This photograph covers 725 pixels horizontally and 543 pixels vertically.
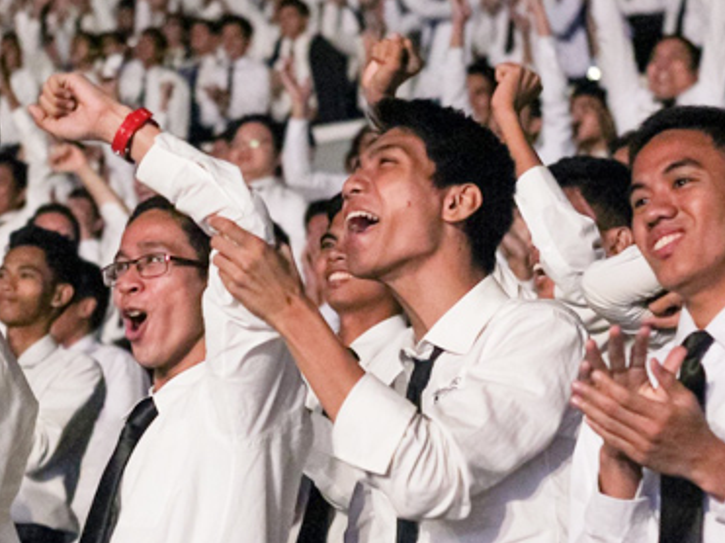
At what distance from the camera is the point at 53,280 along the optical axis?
4.80 meters

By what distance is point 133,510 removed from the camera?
2816 mm

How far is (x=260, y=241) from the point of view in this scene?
8.10 feet

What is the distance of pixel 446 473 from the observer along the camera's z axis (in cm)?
239

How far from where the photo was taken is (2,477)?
9.12ft

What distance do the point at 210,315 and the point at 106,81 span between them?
6429 mm

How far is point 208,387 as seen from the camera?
276 centimetres

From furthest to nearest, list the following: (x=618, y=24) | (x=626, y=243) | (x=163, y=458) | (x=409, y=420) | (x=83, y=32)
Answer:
1. (x=83, y=32)
2. (x=618, y=24)
3. (x=626, y=243)
4. (x=163, y=458)
5. (x=409, y=420)

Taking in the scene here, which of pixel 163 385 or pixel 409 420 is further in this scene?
pixel 163 385

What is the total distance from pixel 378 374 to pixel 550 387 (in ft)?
3.47

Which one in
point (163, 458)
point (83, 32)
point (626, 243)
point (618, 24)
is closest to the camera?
point (163, 458)

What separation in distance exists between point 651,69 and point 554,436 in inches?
169

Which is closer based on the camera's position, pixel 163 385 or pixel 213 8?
pixel 163 385

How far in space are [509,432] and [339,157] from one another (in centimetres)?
673

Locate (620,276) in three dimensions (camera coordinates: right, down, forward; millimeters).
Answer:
(479, 9, 3074)

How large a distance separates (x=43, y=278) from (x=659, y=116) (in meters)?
2.57

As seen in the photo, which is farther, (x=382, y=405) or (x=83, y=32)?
(x=83, y=32)

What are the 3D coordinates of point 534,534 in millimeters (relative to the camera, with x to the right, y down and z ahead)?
(275, 421, 2626)

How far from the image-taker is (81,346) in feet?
16.0

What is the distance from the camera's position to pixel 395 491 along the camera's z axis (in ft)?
7.79

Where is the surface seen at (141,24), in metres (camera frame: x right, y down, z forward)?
(-1.57, -1.76, 11.59)

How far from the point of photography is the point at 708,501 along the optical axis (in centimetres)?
230

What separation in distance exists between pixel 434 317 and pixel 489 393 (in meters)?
0.30
